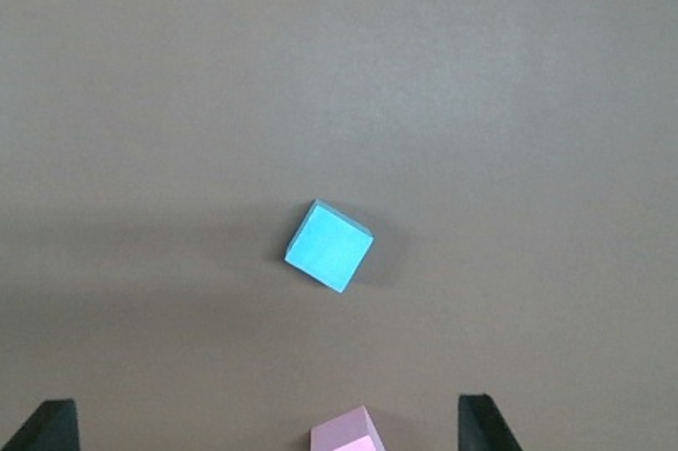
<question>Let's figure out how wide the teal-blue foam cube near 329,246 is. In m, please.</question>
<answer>0.063 metres or so.</answer>
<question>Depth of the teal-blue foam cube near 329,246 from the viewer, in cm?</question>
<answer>Somewhere near 58.4 centimetres.</answer>
